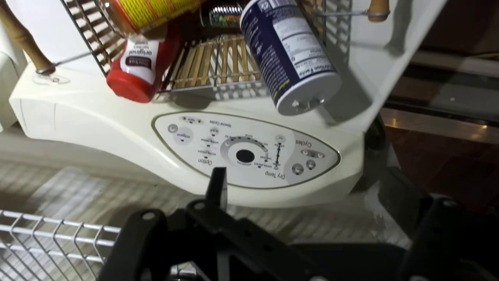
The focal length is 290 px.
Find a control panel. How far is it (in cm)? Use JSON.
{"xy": [245, 150], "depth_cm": 53.6}
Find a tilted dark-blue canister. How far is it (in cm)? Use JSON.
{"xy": [289, 52], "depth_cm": 32.5}
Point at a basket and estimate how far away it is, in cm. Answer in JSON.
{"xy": [218, 62], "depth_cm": 43.8}
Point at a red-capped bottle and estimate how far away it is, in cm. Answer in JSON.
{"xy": [141, 64], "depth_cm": 39.0}
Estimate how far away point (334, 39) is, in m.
0.472
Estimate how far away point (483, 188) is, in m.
1.957
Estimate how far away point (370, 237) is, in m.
0.799
